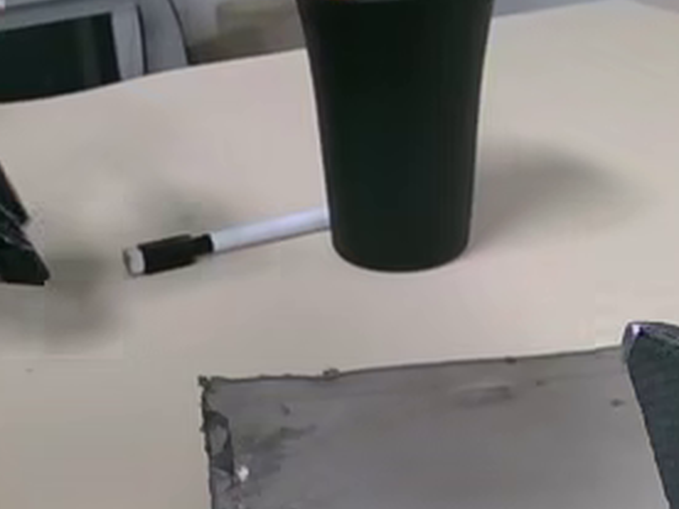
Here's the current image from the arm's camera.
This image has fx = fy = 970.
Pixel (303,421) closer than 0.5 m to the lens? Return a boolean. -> True
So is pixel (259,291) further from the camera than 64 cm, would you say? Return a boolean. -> False
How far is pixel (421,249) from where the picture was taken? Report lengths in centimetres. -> 41.2 cm
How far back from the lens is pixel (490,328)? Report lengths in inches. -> 14.7 in
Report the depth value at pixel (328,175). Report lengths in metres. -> 0.414 m
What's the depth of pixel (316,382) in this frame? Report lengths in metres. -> 0.265 m
